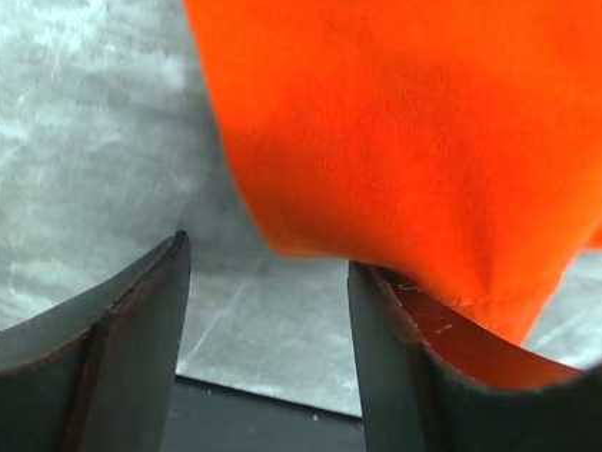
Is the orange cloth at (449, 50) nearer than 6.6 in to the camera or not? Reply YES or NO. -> YES
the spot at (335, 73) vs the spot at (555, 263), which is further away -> The spot at (555, 263) is deeper.
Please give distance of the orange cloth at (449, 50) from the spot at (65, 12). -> My estimate is 3.1 in.
